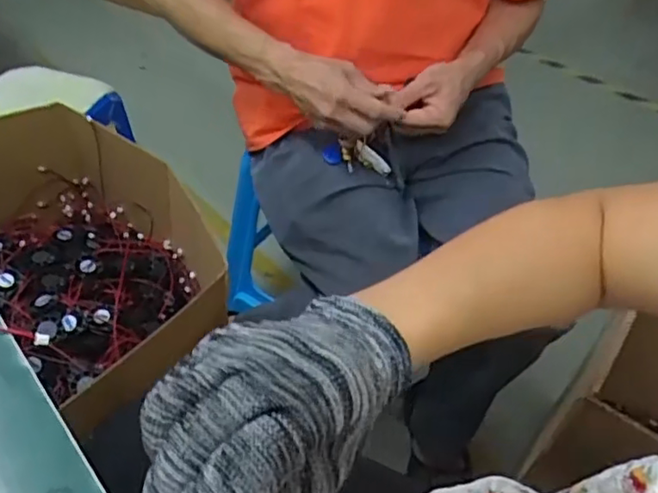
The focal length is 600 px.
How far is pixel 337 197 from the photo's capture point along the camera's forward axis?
2.571 ft

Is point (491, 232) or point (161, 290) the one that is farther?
point (161, 290)

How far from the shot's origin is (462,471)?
1.075 m

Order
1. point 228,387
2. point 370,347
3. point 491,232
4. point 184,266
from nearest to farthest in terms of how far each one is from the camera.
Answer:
point 228,387 → point 370,347 → point 491,232 → point 184,266

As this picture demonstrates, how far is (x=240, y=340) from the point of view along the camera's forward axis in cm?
21.7

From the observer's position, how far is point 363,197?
79.1 centimetres

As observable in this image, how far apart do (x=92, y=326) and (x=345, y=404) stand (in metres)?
0.632

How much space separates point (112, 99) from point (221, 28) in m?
0.538

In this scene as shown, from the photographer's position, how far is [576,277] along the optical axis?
13.52 inches

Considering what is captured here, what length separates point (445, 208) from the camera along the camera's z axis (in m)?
0.837

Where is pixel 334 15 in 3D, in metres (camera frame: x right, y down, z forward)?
(0.006, -0.301, 0.785)

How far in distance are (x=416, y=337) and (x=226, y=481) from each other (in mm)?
148

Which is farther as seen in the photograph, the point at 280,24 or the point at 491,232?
the point at 280,24

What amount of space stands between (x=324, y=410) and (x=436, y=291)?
0.126 metres

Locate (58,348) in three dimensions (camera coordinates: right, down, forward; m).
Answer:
(-0.338, 0.127, 0.711)

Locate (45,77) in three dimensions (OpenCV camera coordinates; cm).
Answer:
(-57.7, -34.6, 115.7)

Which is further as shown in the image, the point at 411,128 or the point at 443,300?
the point at 411,128

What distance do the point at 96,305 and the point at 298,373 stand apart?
2.106 feet

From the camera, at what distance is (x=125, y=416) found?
607 millimetres

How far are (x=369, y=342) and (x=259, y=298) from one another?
941 mm

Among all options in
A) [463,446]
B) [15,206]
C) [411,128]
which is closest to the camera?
[411,128]

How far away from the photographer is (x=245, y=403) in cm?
19.2

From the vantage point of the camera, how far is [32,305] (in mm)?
751
